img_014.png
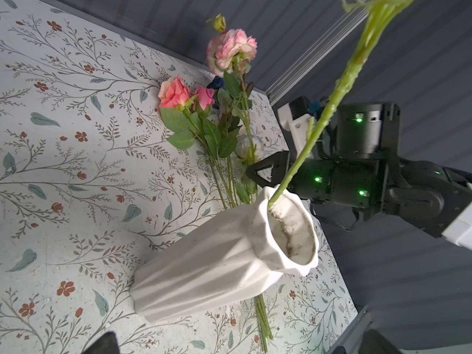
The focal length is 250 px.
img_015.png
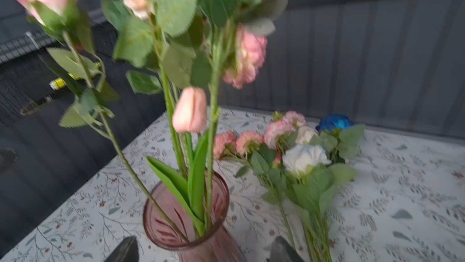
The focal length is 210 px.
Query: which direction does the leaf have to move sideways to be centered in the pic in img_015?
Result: right
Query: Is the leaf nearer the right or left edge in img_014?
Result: left
